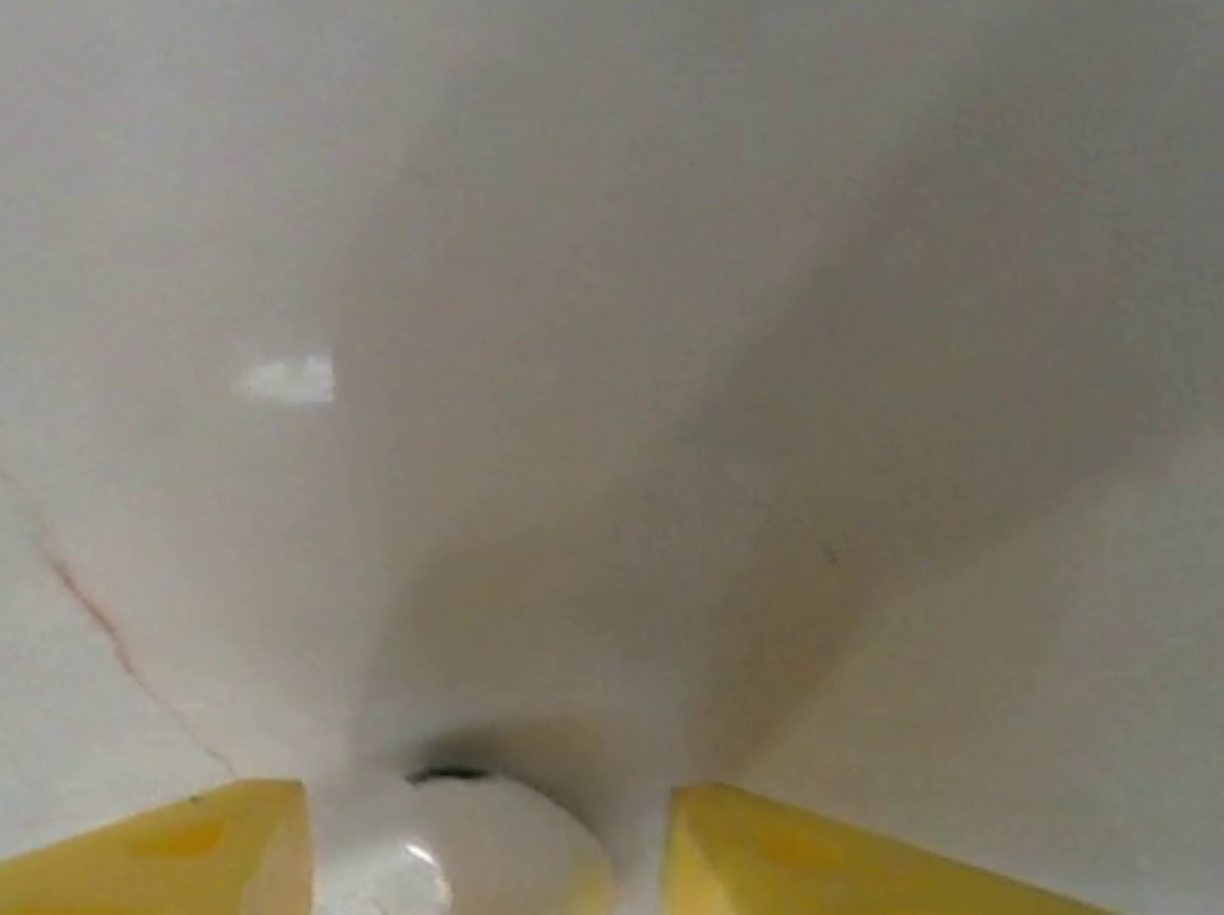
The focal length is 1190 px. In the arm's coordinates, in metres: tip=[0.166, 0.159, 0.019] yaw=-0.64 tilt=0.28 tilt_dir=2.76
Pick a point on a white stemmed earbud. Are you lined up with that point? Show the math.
White stemmed earbud: pixel (527, 883)
Spot straight below the gripper: (488, 838)
Error right in the image ≈ 0.004 m
Error up in the image ≈ 0.001 m
Image right, in the arm's axes = (cos(yaw), sin(yaw)) = (cos(-0.64), sin(-0.64)) = (0.802, -0.597)
Image up, in the arm's axes = (-sin(yaw), cos(yaw)) = (0.597, 0.802)
Move = error right * image right + error up * image up = 0.004 * (0.802, -0.597) + 0.001 * (0.597, 0.802) = (0.004, -0.002) m
Target = tip + move = (0.166, 0.159) + (0.004, -0.002) = (0.170, 0.157) m
Length of the move = sqrt(0.004^2 + (-0.002)^2) = 0.004 m
Lined up (within 0.02 m)? 0.004 < 0.02, so yes
